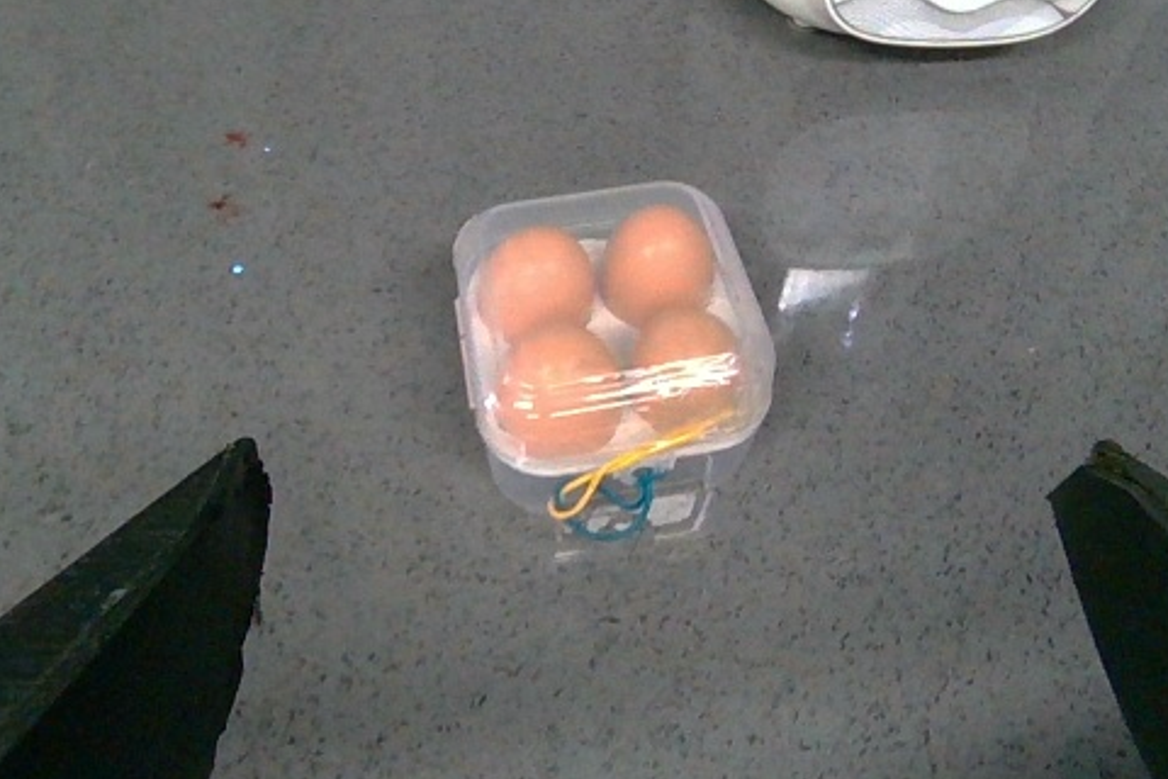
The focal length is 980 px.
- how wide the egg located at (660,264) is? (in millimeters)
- About 39 millimeters.
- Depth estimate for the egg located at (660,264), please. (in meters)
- About 0.341 meters.
